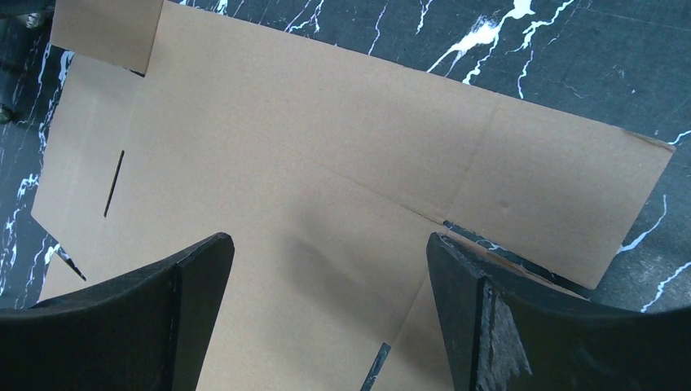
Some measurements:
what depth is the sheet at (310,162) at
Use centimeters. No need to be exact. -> About 19cm.
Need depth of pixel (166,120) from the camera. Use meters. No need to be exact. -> 0.26m.
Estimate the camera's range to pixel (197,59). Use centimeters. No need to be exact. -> Roughly 25cm from the viewpoint.
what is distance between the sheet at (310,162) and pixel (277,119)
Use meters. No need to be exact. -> Around 0.04m, point to point.
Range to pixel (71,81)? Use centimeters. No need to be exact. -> Estimated at 35cm.
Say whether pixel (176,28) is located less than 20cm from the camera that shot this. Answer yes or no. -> No
